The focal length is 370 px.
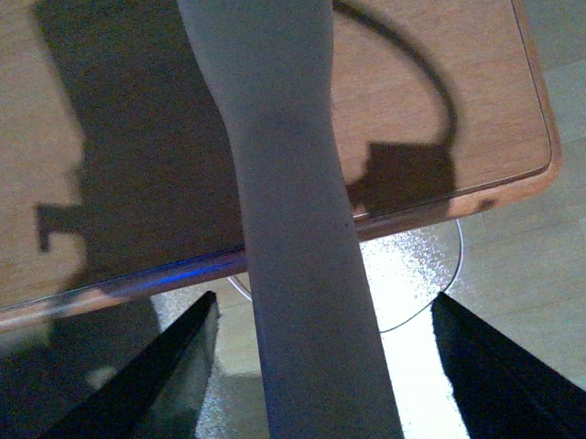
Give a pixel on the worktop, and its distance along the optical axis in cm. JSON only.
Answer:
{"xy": [118, 137], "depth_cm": 14.1}

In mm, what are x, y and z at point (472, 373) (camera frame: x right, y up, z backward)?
(41, -34, -83)

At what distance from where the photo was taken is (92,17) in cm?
14.4

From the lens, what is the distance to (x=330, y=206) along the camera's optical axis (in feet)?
0.286

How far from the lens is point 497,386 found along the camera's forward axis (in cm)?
7.4

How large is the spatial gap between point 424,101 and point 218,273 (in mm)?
96

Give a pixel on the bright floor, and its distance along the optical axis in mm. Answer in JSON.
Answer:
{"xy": [494, 238], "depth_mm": 608}

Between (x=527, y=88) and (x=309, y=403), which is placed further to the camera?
(x=527, y=88)

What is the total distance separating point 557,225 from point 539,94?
1.937 feet

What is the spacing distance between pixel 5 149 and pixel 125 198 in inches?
2.28

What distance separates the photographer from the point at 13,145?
14.7 cm

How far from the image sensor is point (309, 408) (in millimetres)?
74

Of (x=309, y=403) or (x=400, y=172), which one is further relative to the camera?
(x=400, y=172)

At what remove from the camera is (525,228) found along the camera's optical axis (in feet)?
1.970

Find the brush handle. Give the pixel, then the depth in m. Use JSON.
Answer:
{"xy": [293, 229], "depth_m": 0.084}

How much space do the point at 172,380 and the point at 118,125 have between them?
108 millimetres

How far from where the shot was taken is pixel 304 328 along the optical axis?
0.078 metres

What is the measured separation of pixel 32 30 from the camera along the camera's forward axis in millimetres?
148

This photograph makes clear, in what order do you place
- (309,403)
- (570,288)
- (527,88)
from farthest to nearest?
(570,288)
(527,88)
(309,403)

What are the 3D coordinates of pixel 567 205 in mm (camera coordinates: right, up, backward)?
(451, 31, -594)
